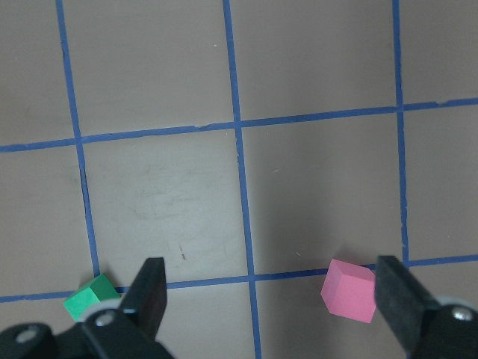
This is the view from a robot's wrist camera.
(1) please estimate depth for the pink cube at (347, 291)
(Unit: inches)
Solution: approximately 18.5 inches
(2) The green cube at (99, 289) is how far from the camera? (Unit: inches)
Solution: approximately 20.1 inches
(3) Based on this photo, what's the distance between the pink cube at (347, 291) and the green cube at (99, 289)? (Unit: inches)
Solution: approximately 13.9 inches
